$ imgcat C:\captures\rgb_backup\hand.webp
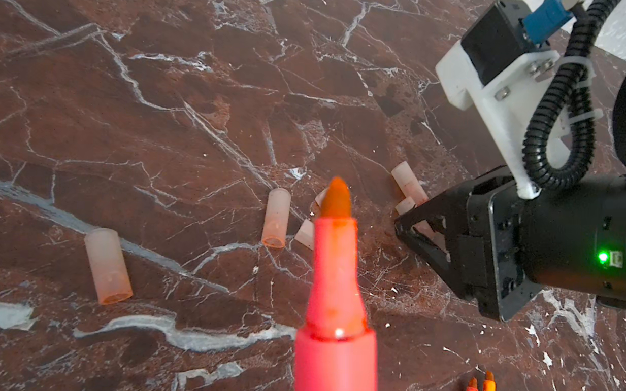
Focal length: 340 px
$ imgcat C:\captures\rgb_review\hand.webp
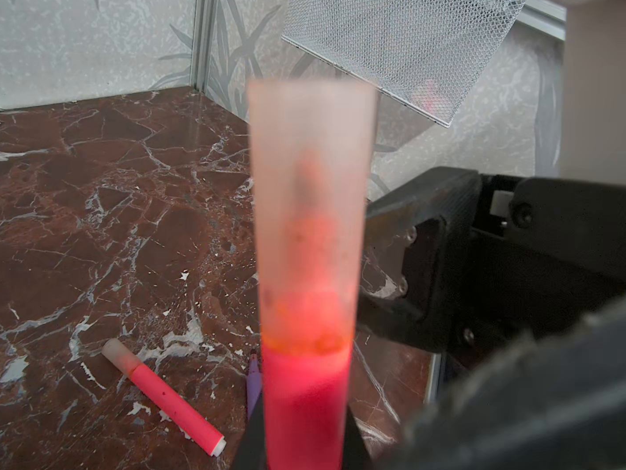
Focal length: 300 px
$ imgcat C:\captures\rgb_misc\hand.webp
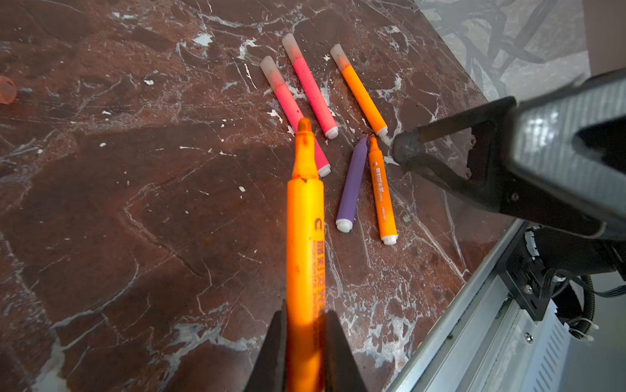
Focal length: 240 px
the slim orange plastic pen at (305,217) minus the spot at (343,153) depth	-174 mm
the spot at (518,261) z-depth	312 mm
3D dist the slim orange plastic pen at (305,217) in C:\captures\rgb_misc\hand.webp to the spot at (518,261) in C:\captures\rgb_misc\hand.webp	351 mm
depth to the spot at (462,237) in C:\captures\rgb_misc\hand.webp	299 mm
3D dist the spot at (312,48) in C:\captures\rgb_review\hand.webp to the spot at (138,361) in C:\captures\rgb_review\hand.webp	544 mm
